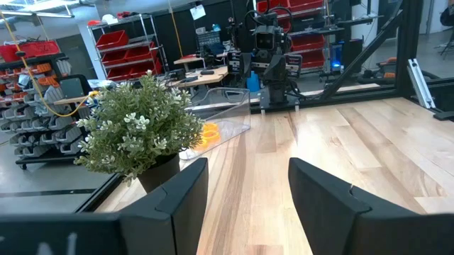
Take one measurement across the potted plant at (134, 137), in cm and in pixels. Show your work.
True size ≈ 16.0 cm
Edges: (115, 172), (164, 85)
Size in the image = √((164 - 115)² + (172 - 85)²) = 100 px
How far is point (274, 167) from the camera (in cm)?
45.8
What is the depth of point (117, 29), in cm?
437.2
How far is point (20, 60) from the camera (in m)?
2.241
